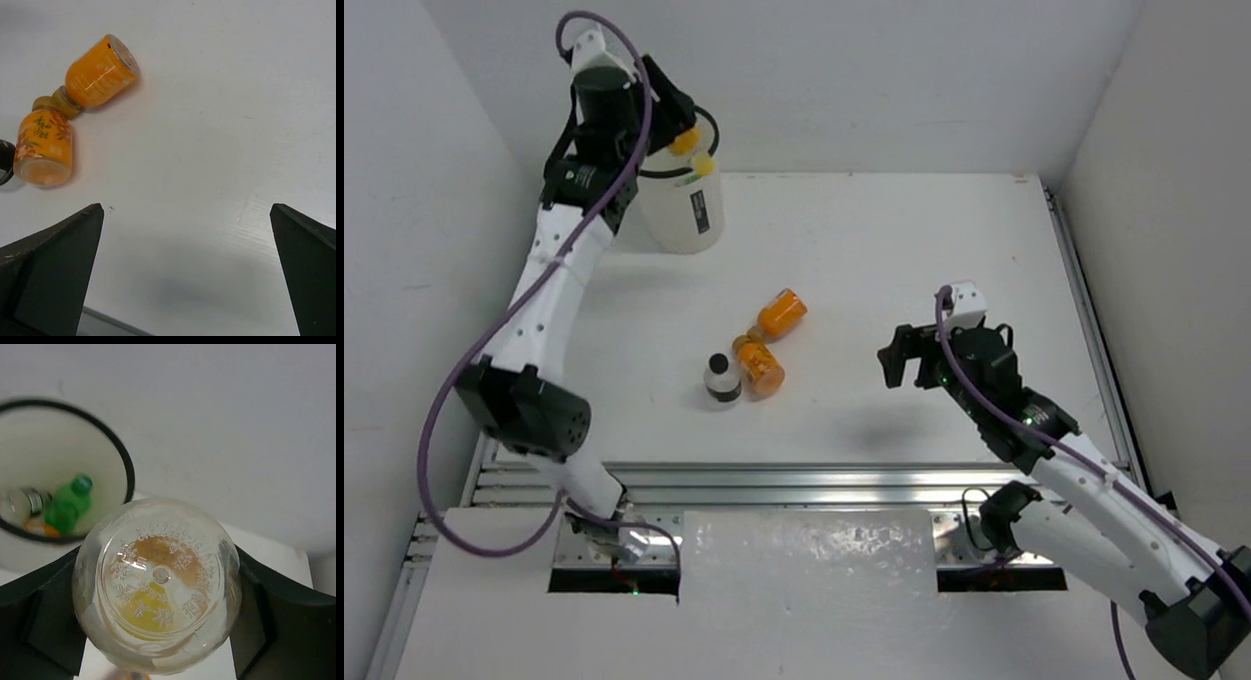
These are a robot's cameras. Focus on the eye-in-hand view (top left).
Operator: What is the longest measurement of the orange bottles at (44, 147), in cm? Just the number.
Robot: 10.1
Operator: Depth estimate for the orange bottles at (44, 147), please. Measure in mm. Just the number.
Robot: 323
